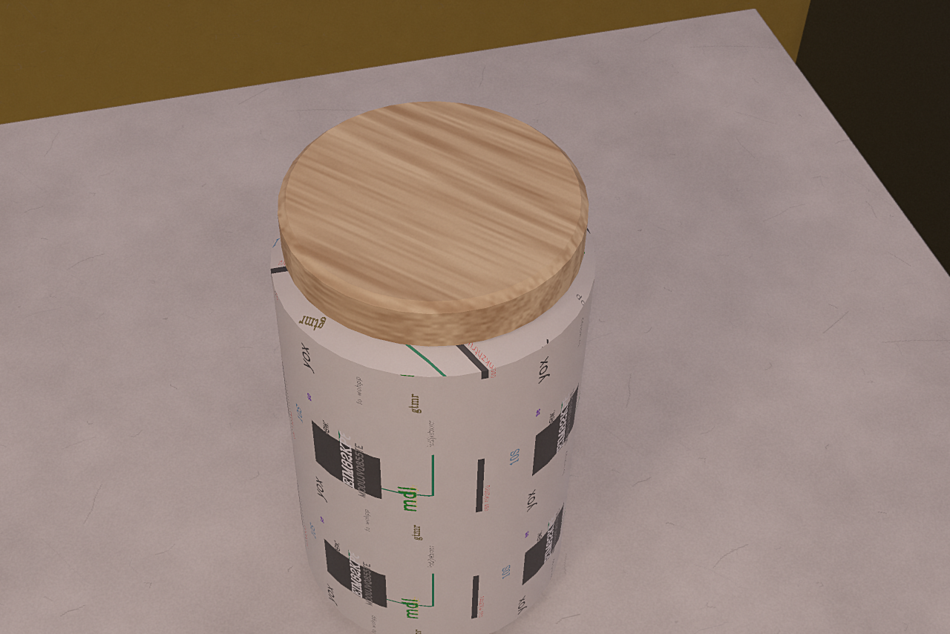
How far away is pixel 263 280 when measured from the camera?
20.29 inches

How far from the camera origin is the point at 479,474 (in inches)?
13.61

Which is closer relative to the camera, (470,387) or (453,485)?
(470,387)

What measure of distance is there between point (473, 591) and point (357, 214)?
0.410ft

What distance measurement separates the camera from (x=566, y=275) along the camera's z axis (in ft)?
1.047

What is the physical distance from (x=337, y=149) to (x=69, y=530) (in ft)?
0.584

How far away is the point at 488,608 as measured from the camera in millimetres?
398

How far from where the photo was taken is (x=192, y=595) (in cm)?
42.2

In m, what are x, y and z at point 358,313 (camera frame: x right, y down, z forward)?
(-0.026, -0.001, 0.309)

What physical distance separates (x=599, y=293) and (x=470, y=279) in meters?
0.213

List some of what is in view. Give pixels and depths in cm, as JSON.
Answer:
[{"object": "jar", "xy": [433, 361], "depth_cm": 31.4}]

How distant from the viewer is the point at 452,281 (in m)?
0.307

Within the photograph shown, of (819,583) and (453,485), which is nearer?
(453,485)

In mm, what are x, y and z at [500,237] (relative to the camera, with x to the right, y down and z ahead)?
(6, -19, 318)

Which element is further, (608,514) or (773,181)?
(773,181)

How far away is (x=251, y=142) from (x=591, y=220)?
5.81 inches

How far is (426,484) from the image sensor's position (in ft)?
1.133

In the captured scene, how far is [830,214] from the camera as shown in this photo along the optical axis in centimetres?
54.8
